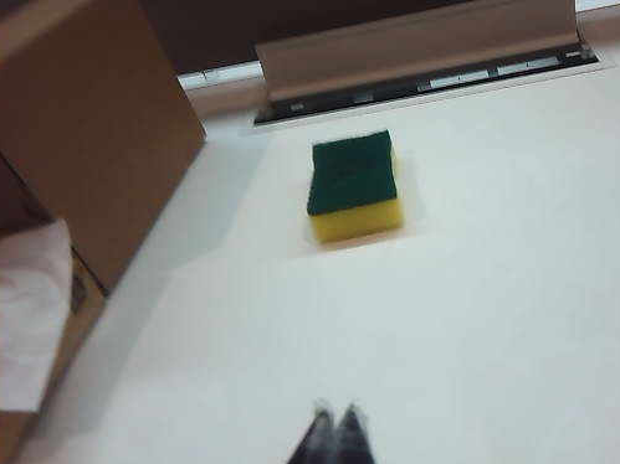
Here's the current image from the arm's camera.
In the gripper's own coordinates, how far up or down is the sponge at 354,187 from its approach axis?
Down by 140 mm.
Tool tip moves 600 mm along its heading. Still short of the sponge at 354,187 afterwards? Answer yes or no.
No.
